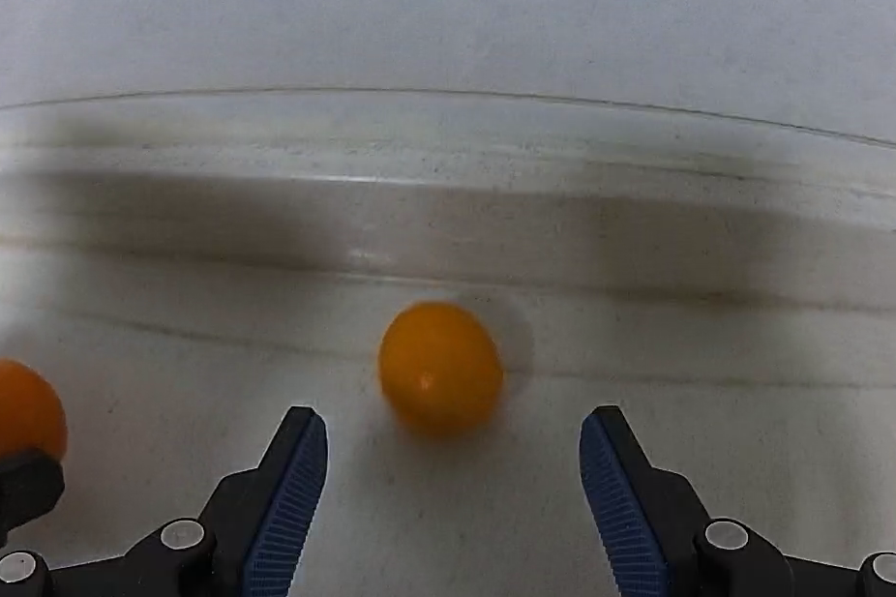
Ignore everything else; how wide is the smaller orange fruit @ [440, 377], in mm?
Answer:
Roughly 32 millimetres.
